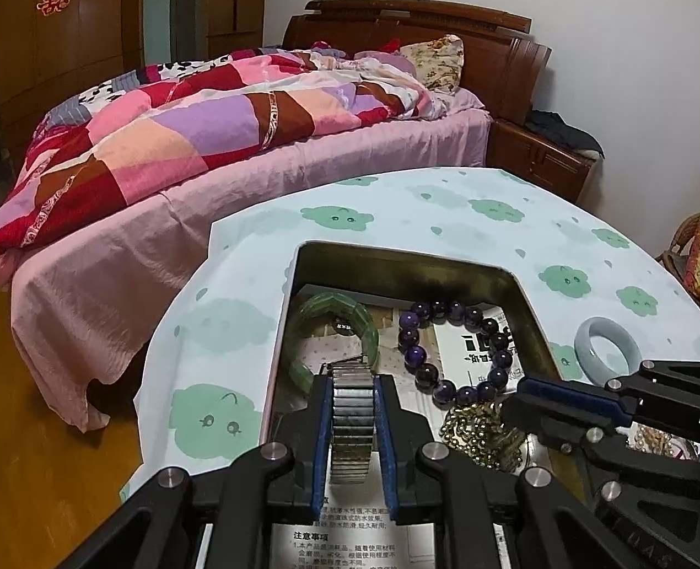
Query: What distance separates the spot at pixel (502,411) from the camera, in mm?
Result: 136 mm
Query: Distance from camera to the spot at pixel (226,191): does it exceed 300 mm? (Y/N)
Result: Y
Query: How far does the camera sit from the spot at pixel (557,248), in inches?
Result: 12.7 in
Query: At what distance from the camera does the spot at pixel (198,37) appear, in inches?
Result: 89.2 in
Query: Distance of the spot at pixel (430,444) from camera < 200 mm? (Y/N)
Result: Y
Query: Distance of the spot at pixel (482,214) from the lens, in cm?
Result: 35.1 cm
